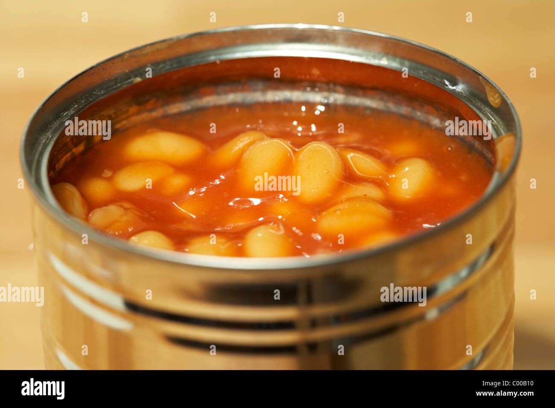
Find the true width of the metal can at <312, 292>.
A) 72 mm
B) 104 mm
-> A)
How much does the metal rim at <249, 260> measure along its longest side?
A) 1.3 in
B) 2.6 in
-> B)
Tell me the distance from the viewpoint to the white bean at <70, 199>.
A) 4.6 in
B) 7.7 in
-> B)
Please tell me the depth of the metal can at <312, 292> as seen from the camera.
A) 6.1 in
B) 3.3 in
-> A)
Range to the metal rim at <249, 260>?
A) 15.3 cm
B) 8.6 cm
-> A)
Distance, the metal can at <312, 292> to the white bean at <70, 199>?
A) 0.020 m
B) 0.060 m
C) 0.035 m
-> B)
